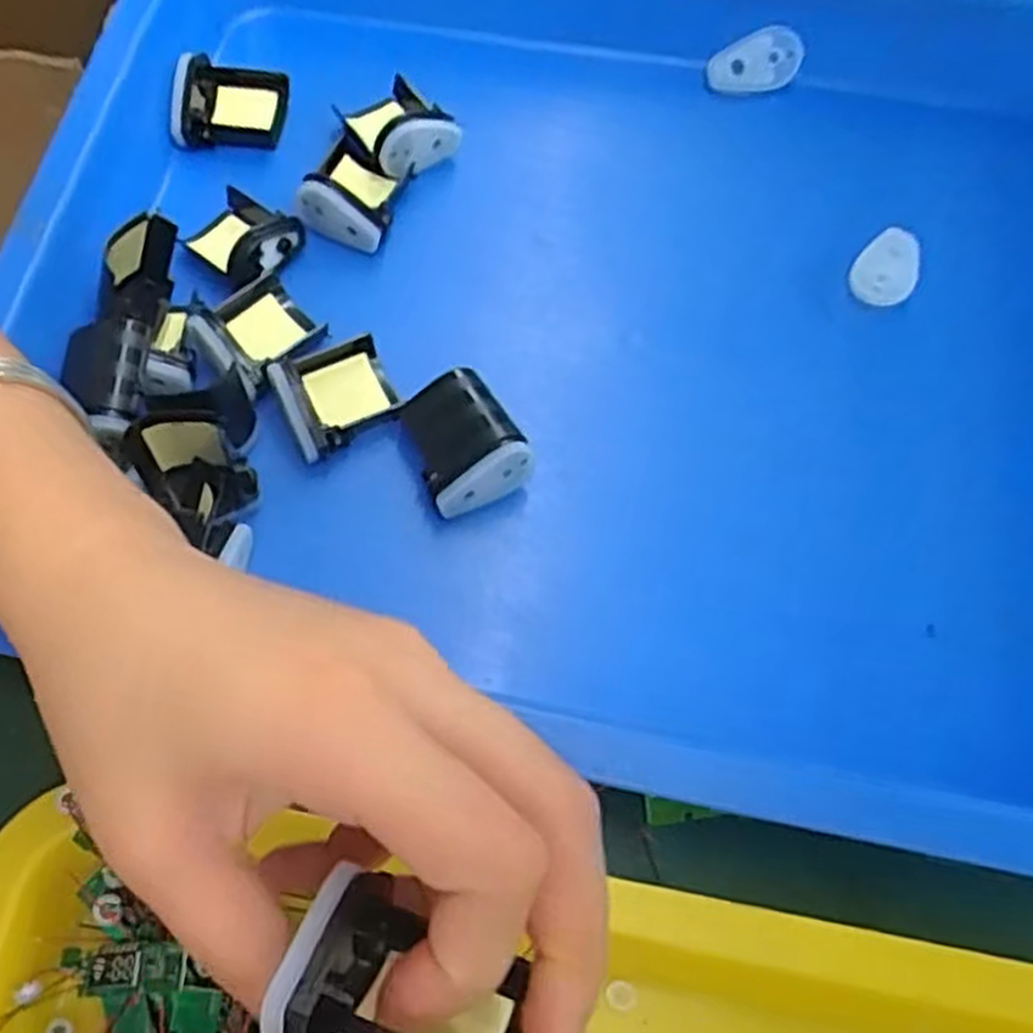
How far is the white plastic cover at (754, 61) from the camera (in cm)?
37.1
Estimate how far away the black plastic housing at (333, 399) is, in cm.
31.7
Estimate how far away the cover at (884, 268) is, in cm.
33.6
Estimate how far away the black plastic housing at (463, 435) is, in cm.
31.0
